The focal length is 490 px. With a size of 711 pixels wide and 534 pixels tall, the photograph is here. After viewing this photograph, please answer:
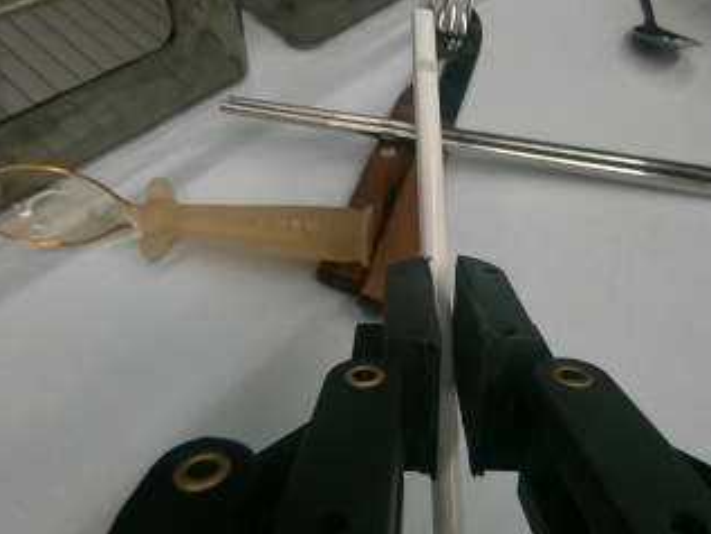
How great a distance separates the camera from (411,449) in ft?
0.255

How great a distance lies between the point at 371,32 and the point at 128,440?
0.717 ft

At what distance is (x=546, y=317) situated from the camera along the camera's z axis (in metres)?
0.177

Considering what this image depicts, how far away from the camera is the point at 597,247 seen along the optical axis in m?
0.196

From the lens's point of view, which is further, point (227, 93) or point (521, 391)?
point (227, 93)

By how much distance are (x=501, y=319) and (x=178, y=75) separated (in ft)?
0.572

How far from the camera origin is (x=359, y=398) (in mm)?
66

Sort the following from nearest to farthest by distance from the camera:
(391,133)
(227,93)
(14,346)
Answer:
1. (14,346)
2. (391,133)
3. (227,93)

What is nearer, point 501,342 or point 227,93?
point 501,342

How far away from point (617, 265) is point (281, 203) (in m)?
0.139

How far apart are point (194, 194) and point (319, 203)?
1.90 inches

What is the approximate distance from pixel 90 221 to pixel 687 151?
26.9 cm

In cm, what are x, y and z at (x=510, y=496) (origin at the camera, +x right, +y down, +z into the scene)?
(4.6, 6.9, 14.1)

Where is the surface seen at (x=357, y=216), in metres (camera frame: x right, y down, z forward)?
(0.001, -0.017, 0.162)

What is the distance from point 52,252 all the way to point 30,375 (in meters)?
0.044

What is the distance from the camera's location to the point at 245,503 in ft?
0.178

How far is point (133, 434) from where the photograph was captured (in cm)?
14.9

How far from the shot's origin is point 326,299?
0.573 ft

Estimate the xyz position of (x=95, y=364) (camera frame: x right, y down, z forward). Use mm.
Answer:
(-80, 30, 158)

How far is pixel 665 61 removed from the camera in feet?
0.873

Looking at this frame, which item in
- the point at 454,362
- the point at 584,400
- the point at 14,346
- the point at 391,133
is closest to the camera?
the point at 584,400

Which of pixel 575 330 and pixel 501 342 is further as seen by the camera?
pixel 575 330

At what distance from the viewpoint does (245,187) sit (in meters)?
0.198
